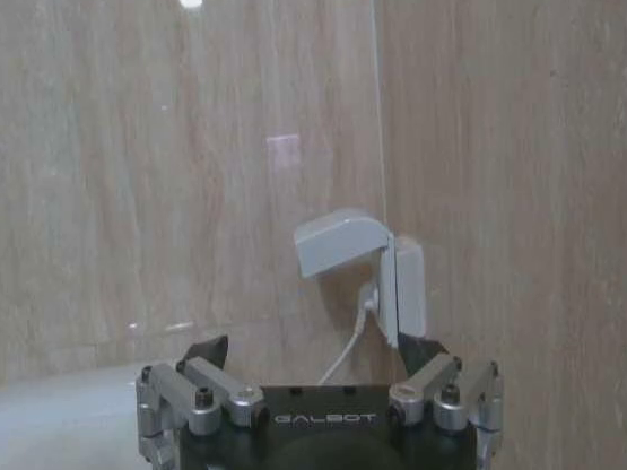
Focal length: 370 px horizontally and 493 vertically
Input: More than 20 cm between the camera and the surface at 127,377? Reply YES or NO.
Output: YES.
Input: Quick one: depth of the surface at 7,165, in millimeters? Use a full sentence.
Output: From the lens, the surface at 7,165 is about 535 mm away.
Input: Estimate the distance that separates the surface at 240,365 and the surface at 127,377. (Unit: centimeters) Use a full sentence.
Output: Measured in 3D, the distance from the surface at 240,365 to the surface at 127,377 is 17.9 cm.
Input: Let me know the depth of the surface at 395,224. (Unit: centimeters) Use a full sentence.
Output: Seen from the camera, the surface at 395,224 lies at a depth of 53.4 cm.
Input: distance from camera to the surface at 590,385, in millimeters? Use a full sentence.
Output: The distance from the camera to the surface at 590,385 is 207 mm.
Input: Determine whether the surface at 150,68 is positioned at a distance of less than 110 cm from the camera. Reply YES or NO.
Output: YES.
